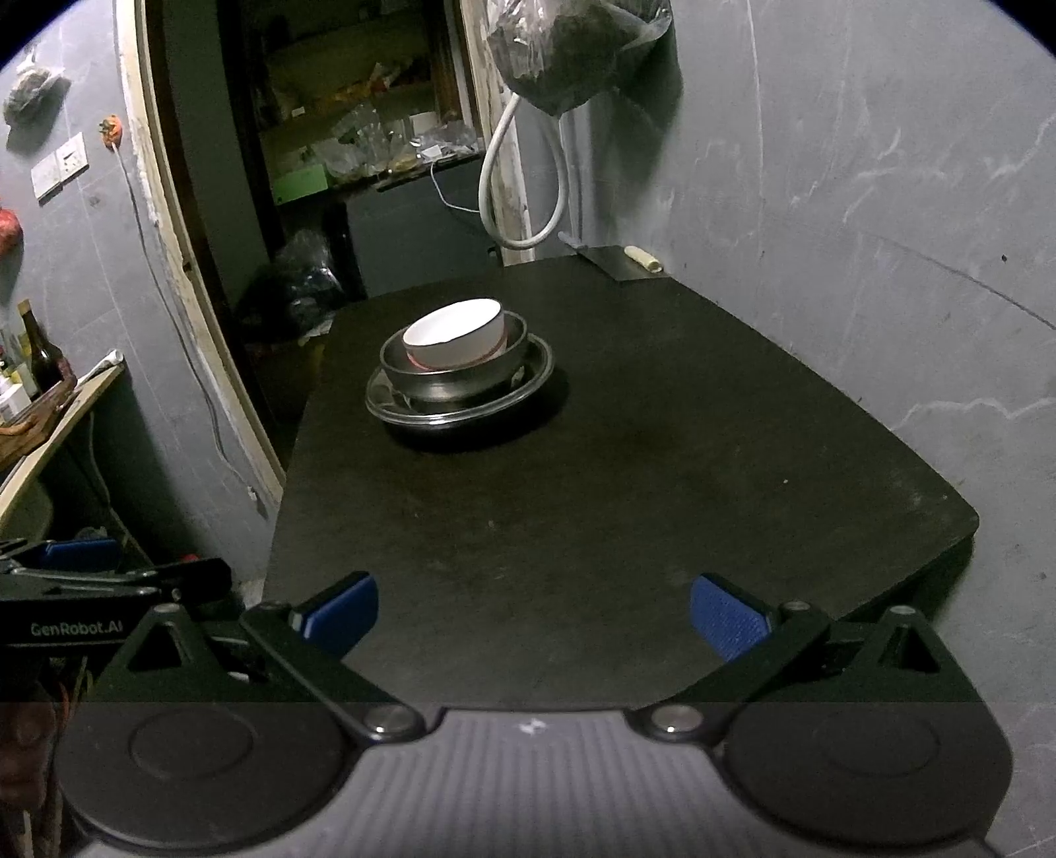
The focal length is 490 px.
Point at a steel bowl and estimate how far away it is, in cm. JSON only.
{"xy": [427, 385], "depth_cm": 37.4}
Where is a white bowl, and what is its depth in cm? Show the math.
Position in the image: (456, 334)
Opposite edges: (406, 348), (504, 322)
Span in the image = √((504 − 406)² + (348 − 322)²) = 101 px
Real span ≈ 8.2 cm
Distance from the camera = focal length × real span / span in the image = 490 × 8.2 / 101 = 39.8 cm
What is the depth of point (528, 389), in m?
0.384
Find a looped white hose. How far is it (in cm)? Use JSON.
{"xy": [552, 135], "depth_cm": 80.8}
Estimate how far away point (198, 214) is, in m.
0.829
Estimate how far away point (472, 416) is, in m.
0.354
